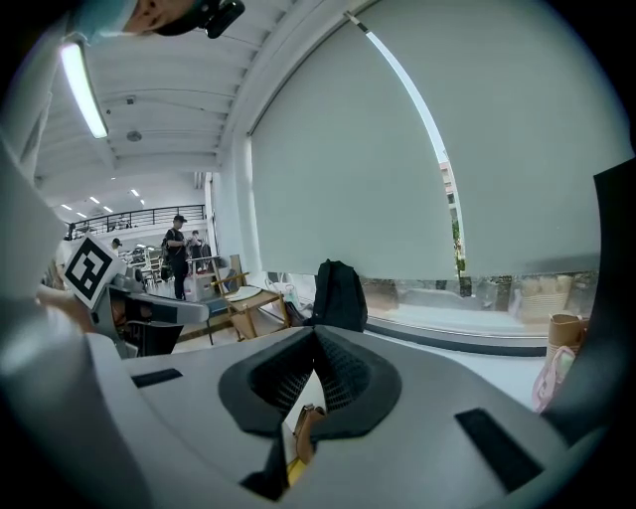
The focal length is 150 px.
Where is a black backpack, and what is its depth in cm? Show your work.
Pixel: (339, 302)
Endpoints: (316, 292), (365, 300)
Apparent size = √((365 − 316)² + (300 − 292)²) = 50 px
Real size ≈ 27.6 cm
Distance = focal length × real size / apparent size = 150 × 27.6 / 50 = 82.8 cm
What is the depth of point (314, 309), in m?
0.85
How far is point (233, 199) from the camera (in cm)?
165.6
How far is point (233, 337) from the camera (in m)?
1.51
